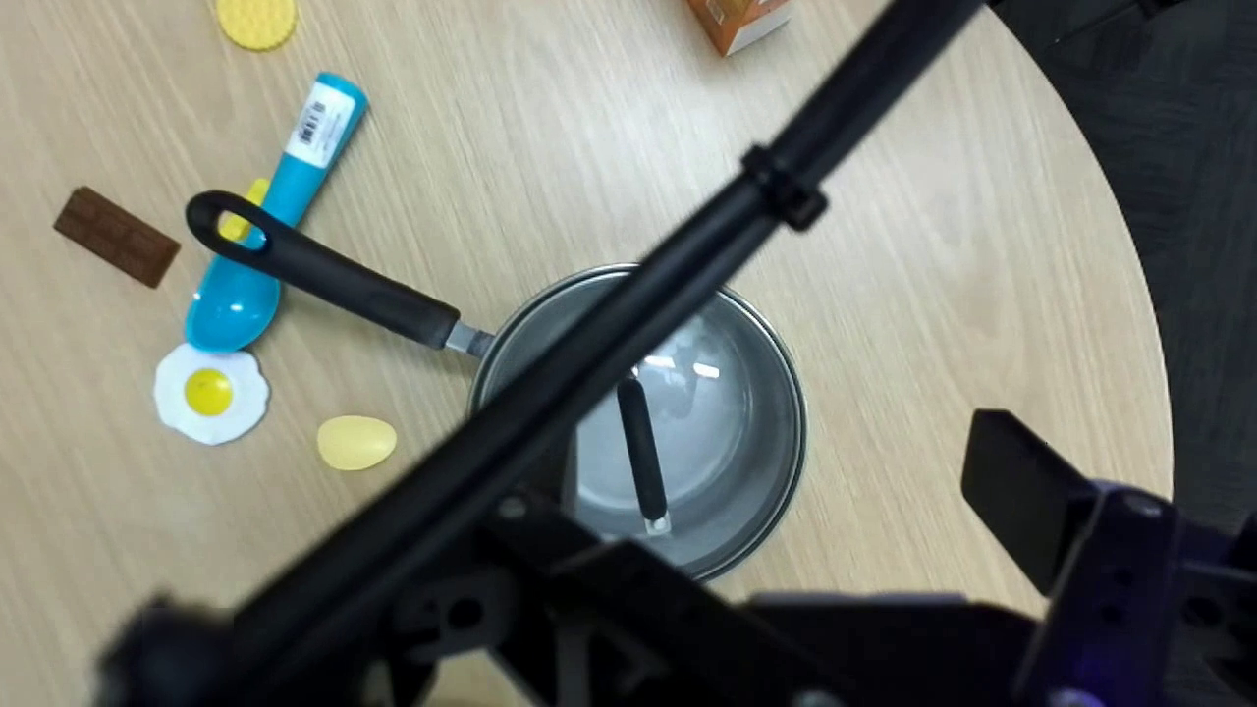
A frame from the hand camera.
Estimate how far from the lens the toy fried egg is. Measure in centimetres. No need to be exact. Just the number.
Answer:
45
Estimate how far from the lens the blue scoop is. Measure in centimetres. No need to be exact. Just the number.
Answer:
42
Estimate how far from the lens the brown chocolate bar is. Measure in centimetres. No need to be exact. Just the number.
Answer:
44
